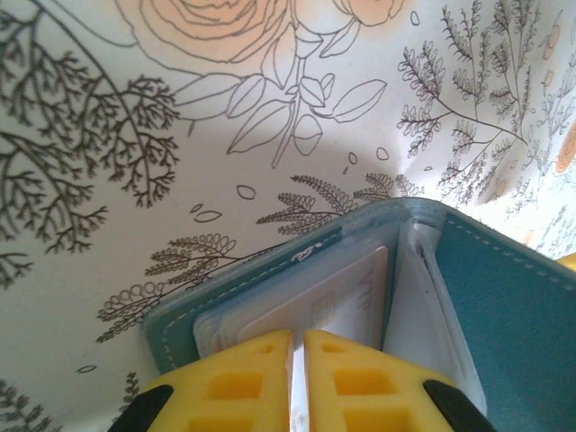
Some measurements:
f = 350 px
Of pixel (428, 85) and pixel (228, 259), which is a longer way from the camera?
[1] pixel (428, 85) [2] pixel (228, 259)
[1]
Could you estimate how much farther pixel (501, 179) is from the camera than the pale credit card located at (324, 301)?
[1] 5 cm [2] 8 cm [3] 11 cm
[2]
how far pixel (428, 85) from the pale credit card located at (324, 301)
[1] 14 cm [2] 4 cm [3] 2 cm [4] 7 cm
[4]
